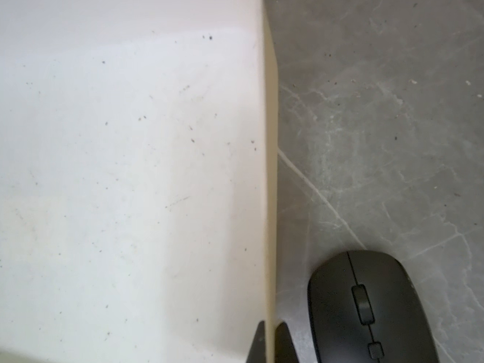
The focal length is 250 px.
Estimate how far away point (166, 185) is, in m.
0.126
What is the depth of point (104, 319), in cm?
13.1
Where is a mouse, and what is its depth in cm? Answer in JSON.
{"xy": [370, 328], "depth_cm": 12.1}
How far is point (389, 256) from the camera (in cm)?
13.0
